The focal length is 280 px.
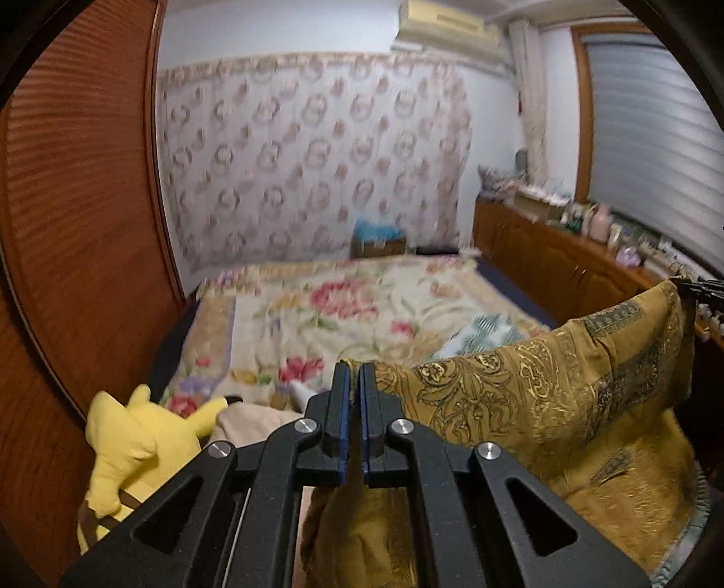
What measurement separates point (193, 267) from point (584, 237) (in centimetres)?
275.0

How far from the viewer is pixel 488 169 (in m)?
1.869

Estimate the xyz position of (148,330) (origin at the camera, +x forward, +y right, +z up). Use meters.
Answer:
(0.724, -0.669, -0.084)

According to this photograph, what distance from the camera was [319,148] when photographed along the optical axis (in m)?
1.668

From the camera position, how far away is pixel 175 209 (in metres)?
1.621

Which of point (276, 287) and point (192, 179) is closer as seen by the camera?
point (276, 287)

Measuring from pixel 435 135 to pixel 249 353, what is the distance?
6.270 ft

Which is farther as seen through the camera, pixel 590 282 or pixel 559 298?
pixel 559 298

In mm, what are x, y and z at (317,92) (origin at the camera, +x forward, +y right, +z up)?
(1459, -250, 1413)

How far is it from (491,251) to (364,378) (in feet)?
7.342

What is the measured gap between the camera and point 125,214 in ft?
1.971

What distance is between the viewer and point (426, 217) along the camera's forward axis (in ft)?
6.703

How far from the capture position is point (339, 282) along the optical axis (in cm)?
121.6

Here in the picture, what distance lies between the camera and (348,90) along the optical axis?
1.489 metres

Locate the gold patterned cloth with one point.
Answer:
[534,389]

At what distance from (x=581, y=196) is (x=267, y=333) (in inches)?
84.74

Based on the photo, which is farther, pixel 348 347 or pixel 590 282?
pixel 590 282

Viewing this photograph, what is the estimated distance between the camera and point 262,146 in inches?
62.07

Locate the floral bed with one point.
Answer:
(343, 311)
